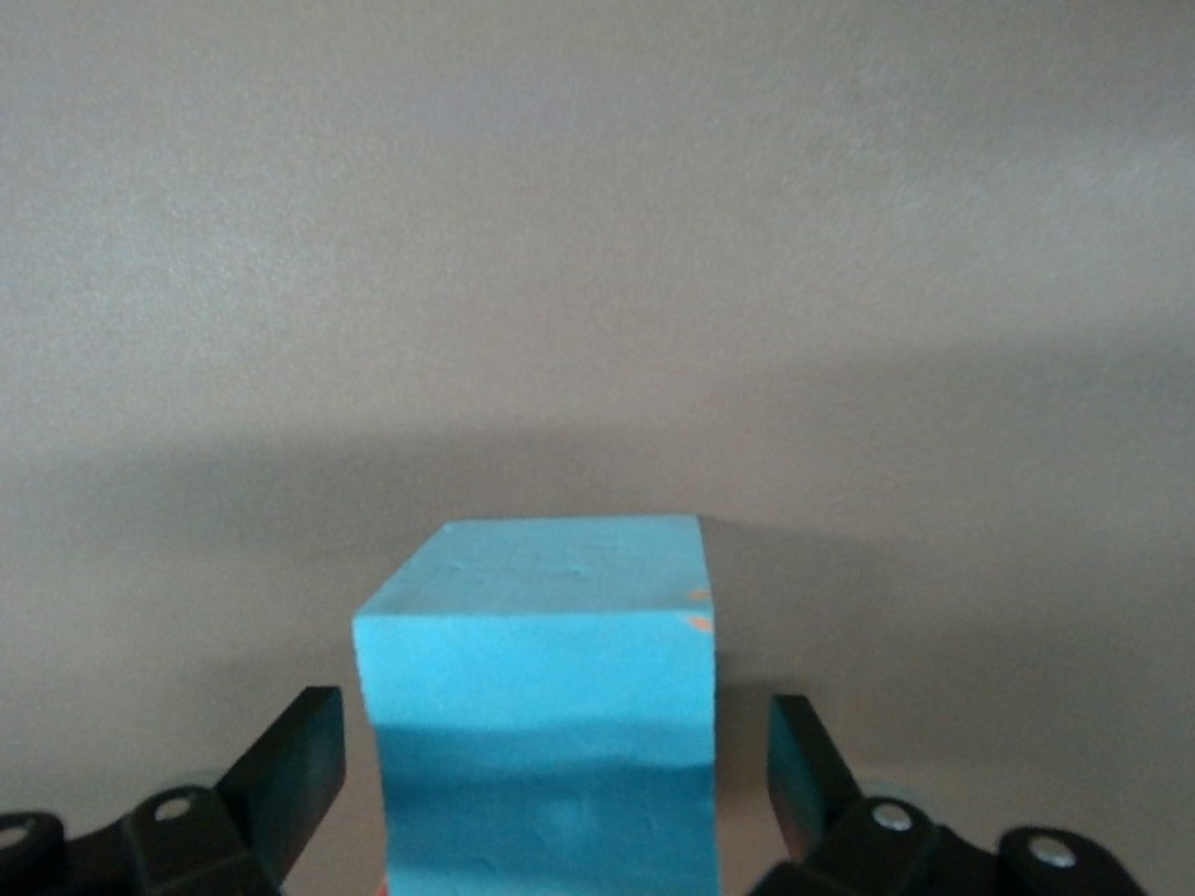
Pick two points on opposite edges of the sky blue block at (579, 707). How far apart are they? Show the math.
Actual size ≈ 5.9 cm
Endpoints: (366, 711), (713, 705)
Apparent size = √((713 - 366)² + (711 - 705)²) = 347 px
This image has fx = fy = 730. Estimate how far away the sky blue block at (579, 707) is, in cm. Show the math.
Depth = focal length × actual size / apparent size = 730 × 5.9 / 347 = 12.4 cm
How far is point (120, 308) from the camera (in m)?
0.173
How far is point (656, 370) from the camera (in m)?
0.167
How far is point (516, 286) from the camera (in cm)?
16.5
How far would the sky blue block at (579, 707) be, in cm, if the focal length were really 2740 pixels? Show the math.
Depth = focal length × actual size / apparent size = 2740 × 5.9 / 347 = 46.6 cm
